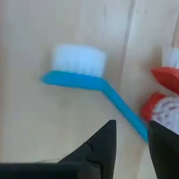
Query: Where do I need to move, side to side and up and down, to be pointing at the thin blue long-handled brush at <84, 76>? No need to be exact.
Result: left by 4 cm and up by 2 cm
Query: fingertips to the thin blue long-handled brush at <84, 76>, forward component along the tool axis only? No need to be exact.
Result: 5 cm
